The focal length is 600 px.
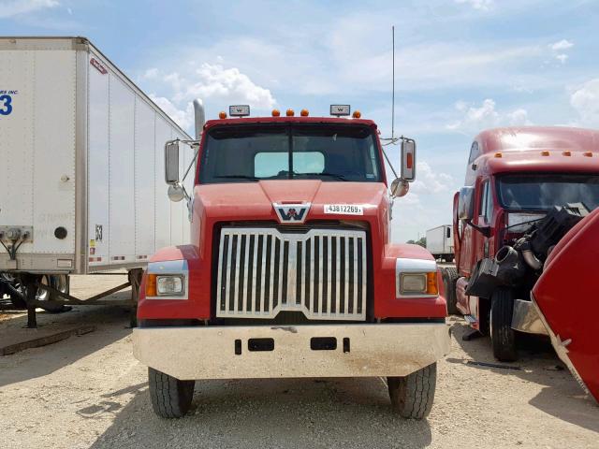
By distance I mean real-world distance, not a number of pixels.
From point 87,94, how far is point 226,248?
4436mm

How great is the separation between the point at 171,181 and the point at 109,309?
8.26 metres

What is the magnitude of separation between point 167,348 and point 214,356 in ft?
1.11

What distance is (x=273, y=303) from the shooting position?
14.1 ft

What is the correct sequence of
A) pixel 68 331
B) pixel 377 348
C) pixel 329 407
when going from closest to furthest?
pixel 377 348, pixel 329 407, pixel 68 331

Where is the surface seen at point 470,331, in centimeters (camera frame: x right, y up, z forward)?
(267, -168, 944)

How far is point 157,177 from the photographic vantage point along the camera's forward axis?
11055mm

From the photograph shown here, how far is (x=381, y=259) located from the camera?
173 inches

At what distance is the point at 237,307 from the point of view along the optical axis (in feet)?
14.1

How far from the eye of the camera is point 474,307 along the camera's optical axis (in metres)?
8.33

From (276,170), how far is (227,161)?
479 mm

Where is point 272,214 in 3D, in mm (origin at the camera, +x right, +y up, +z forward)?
(-197, 73, 4461)

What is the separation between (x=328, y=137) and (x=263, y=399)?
8.19 feet

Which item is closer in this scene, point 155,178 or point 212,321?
point 212,321

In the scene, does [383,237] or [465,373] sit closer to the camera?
[383,237]

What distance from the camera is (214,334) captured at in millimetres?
4184

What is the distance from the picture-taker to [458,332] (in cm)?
959

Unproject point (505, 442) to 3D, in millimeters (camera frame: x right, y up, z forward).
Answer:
(1485, -1572, 4344)

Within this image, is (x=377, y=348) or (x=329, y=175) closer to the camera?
(x=377, y=348)

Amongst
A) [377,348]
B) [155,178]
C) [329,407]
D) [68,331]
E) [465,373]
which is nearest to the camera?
[377,348]

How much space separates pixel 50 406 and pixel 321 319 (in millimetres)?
2776

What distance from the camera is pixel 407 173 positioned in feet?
19.6

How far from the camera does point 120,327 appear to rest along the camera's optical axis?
10.2 metres
